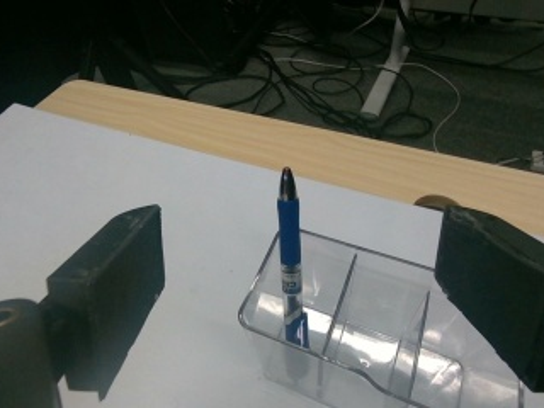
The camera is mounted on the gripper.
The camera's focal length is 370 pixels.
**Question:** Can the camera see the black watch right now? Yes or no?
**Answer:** no

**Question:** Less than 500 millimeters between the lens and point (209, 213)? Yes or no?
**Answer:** yes

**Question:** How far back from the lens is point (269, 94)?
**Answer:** 1552 millimeters

